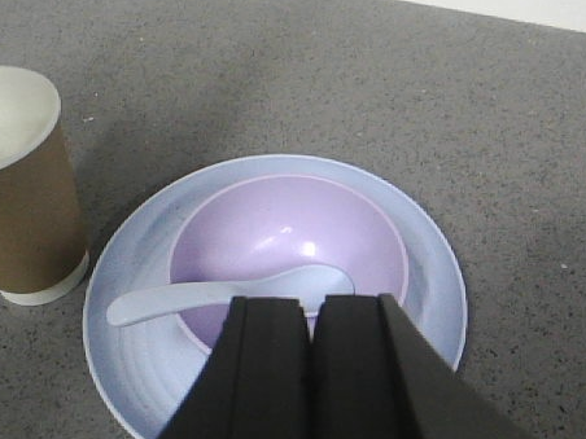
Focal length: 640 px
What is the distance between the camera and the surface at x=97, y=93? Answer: Approximately 0.551 metres.
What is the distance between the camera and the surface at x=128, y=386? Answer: Approximately 0.356 metres.
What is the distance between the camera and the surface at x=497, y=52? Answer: Approximately 0.580 metres.
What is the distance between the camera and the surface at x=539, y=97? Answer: Approximately 0.538 metres.
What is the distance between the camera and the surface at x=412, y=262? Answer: Approximately 0.408 metres.
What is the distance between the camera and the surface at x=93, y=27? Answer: Approximately 0.617 metres.
